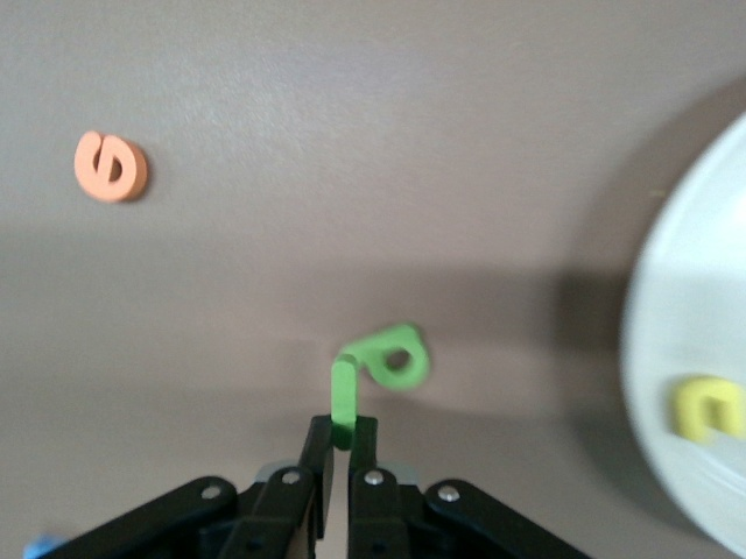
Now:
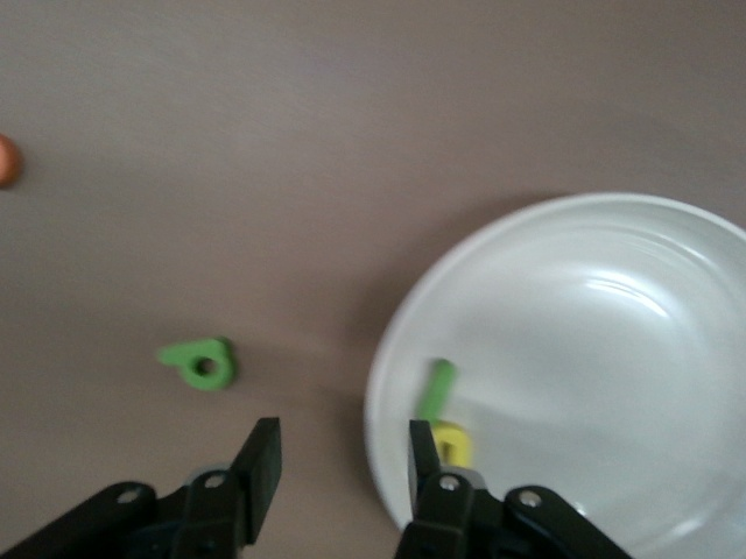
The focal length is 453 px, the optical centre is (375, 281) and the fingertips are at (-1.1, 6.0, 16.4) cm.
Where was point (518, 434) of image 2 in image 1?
out of view
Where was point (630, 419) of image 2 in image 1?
out of view
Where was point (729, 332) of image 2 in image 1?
out of view
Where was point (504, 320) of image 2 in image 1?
out of view
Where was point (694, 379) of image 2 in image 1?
out of view
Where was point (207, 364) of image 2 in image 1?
[399, 357]
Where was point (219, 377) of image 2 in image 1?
[416, 371]
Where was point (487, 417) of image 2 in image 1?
out of view
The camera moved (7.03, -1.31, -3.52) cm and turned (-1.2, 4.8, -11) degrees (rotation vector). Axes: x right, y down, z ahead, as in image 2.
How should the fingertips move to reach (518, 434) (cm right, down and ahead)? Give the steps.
Same point in image 1: out of view, so can't triangulate
Depth ≈ 21.9 cm
Right of the camera = (x − centre x) × depth / focal length = (518 − 375) × 21.9 / 453 = 6.9 cm
Down from the camera = (y − centre y) × depth / focal length = (434 − 281) × 21.9 / 453 = 7.4 cm
Offset = (right, down, depth) − fingertips = (6.9, 7.4, 21.9) − (-1.1, 6.0, 16.4) = (8.0, 1.4, 5.5) cm
If I closed now, would that point be between the fingertips? no
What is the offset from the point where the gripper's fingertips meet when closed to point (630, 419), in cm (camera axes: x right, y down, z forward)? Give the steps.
Same point in image 1: out of view, so can't triangulate
Depth ≈ 21.6 cm
Right of the camera ≈ 12.3 cm
Down from the camera ≈ 6.7 cm
Offset = (right, down, depth) − fingertips = (12.3, 6.7, 21.6) − (-1.1, 6.0, 16.4) = (13.4, 0.7, 5.2) cm
If I closed now, would that point be between the fingertips? no
